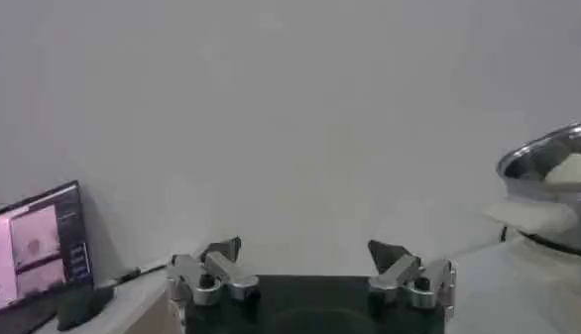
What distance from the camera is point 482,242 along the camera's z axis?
2.213 feet

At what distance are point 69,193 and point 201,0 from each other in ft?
1.749

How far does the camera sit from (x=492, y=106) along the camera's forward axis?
25.26 inches

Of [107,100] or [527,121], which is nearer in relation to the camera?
[527,121]

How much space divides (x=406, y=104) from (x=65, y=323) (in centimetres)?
70.2

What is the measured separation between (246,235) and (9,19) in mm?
750

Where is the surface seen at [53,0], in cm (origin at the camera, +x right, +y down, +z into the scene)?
(-54.4, -38.1, 73.8)

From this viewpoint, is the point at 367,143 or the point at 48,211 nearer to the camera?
the point at 367,143

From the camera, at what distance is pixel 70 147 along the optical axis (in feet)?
2.517

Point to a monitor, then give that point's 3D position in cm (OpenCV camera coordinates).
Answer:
(29, 249), at (-60.7, 19.1, 75.3)

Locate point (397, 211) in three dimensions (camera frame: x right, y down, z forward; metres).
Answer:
(0.225, 0.094, 0.690)

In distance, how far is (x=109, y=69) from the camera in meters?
0.735

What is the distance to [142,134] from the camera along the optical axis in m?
0.741

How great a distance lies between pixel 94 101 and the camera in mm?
748

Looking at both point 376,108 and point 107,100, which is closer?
point 376,108

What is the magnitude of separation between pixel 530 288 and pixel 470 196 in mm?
208

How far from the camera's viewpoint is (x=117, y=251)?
780 mm

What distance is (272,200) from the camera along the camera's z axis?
2.364 feet
